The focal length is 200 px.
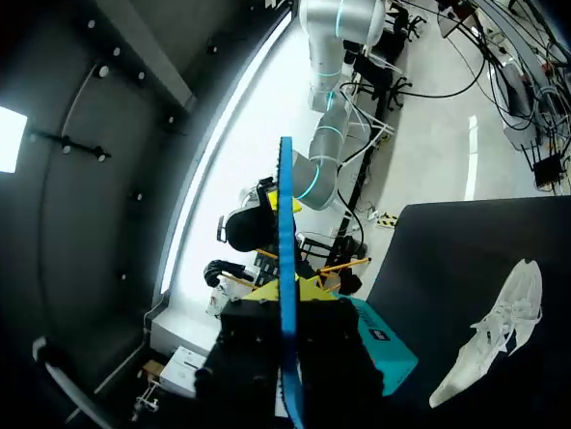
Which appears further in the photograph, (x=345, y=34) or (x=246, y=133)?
(x=246, y=133)

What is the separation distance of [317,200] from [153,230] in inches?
132.52

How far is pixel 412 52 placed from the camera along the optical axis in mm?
2185

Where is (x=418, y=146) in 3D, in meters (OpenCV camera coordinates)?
(1.487, -0.748, 1.832)

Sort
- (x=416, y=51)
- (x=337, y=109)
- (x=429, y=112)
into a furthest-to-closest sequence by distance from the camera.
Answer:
(x=416, y=51)
(x=429, y=112)
(x=337, y=109)

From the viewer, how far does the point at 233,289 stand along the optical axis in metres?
3.036

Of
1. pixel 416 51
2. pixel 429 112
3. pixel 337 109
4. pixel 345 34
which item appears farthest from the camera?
pixel 416 51

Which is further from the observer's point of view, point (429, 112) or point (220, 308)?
point (220, 308)

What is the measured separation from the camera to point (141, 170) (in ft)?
8.179

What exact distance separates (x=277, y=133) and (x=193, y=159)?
1404 mm

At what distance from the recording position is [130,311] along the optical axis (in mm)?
2574

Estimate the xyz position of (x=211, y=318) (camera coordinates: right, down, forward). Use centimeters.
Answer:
(-137.5, 194.4, 325.6)

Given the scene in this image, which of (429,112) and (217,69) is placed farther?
(217,69)

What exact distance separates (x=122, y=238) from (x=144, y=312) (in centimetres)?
142.9

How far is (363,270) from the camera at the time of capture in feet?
7.361

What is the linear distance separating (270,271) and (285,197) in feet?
9.244

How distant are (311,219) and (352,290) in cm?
133.4

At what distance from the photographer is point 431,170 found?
1.518m

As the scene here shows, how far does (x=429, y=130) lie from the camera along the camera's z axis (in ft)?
5.391

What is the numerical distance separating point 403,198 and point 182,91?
314.5 cm

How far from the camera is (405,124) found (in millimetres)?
2226

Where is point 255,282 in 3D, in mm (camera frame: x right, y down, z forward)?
(-422, 947, 2692)

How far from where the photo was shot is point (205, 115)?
9.307ft
